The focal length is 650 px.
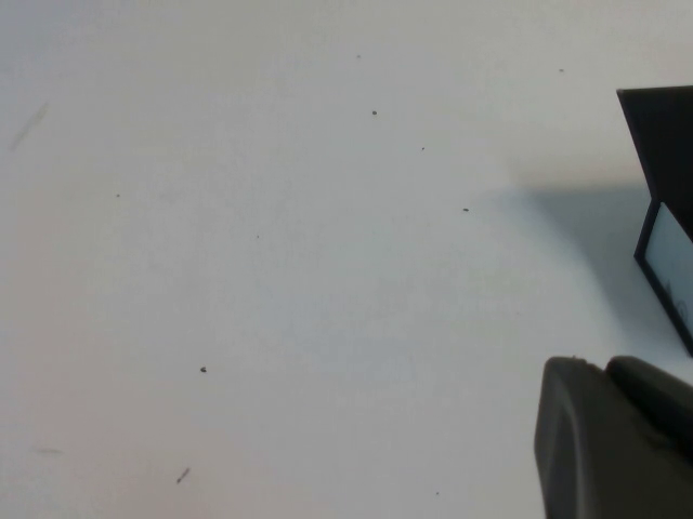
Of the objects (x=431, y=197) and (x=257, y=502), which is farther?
(x=431, y=197)

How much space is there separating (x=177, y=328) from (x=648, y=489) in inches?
10.52

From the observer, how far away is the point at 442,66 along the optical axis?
472 millimetres

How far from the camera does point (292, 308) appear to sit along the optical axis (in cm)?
31.7

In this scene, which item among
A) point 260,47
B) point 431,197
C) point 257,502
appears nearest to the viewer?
point 257,502

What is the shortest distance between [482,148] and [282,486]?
240 millimetres

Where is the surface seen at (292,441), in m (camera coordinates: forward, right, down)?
(0.264, -0.020, 0.070)

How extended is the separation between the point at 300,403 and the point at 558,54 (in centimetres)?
33.3

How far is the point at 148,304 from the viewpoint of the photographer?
0.326 m

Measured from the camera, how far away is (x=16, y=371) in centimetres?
30.4

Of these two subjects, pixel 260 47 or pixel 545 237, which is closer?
pixel 545 237

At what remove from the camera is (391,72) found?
0.471 m

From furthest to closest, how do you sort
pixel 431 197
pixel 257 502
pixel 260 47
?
pixel 260 47, pixel 431 197, pixel 257 502

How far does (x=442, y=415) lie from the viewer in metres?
0.264

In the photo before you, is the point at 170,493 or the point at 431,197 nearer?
the point at 170,493

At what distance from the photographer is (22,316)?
327 millimetres

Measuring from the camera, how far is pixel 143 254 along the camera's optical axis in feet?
1.154

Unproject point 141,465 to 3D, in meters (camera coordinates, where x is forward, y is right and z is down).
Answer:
(0.263, -0.080, 0.079)

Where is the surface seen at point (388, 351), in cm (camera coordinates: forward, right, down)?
(29.2, 2.1, 3.8)

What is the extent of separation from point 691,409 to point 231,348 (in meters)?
0.233

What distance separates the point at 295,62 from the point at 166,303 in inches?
9.68

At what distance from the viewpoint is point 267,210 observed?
372 millimetres

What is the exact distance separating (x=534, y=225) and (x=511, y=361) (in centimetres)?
9.4
